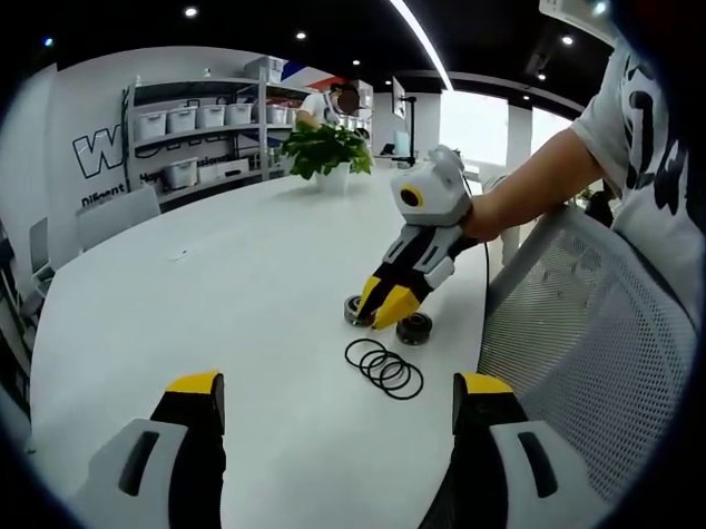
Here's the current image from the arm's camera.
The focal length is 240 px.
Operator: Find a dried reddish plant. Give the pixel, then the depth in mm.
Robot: I don't see any dried reddish plant in this image.
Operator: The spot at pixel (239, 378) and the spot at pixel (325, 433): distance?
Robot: 107mm
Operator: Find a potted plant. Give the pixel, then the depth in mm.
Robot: (320, 147), 801mm
